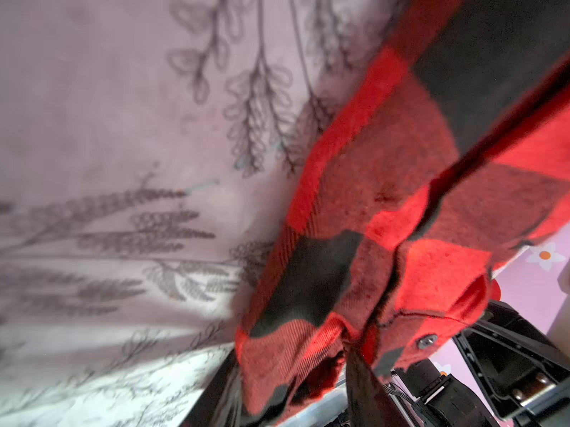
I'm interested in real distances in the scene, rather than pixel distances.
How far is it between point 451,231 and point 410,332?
0.242 feet

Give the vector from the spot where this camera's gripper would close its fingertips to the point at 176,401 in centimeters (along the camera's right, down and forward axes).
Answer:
(-5.3, 2.6, 1.6)

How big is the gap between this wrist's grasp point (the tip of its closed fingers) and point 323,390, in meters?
0.064

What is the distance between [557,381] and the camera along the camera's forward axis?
0.160m

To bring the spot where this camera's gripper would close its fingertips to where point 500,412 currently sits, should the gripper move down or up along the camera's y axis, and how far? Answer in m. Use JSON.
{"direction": "down", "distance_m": 0.095}

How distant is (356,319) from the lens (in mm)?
101

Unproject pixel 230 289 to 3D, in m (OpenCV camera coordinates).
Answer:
(-0.017, 0.023, 0.075)

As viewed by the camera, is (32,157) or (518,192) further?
(518,192)

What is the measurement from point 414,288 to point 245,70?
0.333 feet

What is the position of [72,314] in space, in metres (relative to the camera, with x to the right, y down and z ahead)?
(-0.046, 0.020, 0.054)

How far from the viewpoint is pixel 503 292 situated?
21.43 inches

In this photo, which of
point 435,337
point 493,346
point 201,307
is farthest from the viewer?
point 493,346

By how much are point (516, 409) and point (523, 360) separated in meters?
0.035

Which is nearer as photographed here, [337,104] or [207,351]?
[337,104]

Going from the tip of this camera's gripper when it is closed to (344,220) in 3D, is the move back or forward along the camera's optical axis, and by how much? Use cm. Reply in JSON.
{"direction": "back", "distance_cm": 2.9}

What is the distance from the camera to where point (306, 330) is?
0.291 feet

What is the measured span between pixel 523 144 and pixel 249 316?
8.5 centimetres

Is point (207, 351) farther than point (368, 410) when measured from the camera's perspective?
Yes

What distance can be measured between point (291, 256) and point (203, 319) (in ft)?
0.125

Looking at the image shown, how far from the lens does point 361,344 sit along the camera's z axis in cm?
11.9

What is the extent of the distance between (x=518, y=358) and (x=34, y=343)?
29.1 cm

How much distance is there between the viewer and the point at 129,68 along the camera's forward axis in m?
0.034

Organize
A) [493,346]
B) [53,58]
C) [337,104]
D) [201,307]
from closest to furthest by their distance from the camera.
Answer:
1. [53,58]
2. [337,104]
3. [201,307]
4. [493,346]

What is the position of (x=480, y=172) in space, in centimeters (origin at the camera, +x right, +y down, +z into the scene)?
(5.1, -1.0, 5.9)

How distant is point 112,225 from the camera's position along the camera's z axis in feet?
0.151

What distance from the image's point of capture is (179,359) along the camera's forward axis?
0.285 feet

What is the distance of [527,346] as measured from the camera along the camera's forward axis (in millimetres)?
180
